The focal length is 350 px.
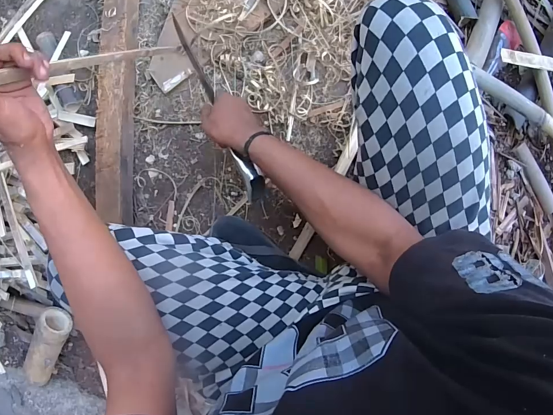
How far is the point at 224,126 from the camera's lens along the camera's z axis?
489mm

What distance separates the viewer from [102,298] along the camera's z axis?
12.08 inches

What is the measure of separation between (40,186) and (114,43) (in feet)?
1.61

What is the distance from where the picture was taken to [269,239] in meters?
0.69

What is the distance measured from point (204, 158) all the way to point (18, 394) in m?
0.83

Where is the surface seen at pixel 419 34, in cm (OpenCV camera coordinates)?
(14.5, -15.6, 28.7)

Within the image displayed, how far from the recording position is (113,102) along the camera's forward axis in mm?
632

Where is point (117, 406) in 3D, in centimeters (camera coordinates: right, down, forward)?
(-14.4, 20.1, 28.3)

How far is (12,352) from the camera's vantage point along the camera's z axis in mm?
751

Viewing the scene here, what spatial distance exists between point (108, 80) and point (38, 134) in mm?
433

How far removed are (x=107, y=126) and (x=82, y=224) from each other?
0.41 meters

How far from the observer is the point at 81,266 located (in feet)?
0.98

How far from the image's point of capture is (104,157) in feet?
2.11

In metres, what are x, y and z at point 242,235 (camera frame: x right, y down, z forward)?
(-0.065, 0.054, 0.679)

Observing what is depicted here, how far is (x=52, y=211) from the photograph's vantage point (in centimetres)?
28.1

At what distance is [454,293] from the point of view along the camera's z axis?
240 mm
